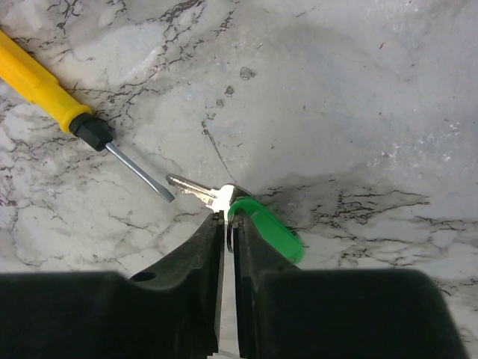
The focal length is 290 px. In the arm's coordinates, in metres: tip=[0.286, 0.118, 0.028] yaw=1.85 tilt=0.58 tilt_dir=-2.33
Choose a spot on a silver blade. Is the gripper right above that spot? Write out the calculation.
Silver blade: at (193, 188)
Spot straight below the gripper: (234, 213)
Error right in the image ~ -0.028 m
Error up in the image ~ 0.008 m
Image right, in the arm's axes = (cos(yaw), sin(yaw)) = (cos(1.85), sin(1.85)) = (-0.276, 0.961)
Image up, in the arm's axes = (-sin(yaw), cos(yaw)) = (-0.961, -0.276)
Move = error right * image right + error up * image up = -0.028 * (-0.276, 0.961) + 0.008 * (-0.961, -0.276) = (0.000, -0.029) m
New position = tip + move = (0.286, 0.118) + (0.000, -0.029) = (0.286, 0.089) m
Distance to move = sqrt(0.000**2 + (-0.029)**2) = 0.029 m
Lined up (within 0.02 m)? 0.029 >= 0.02, so no
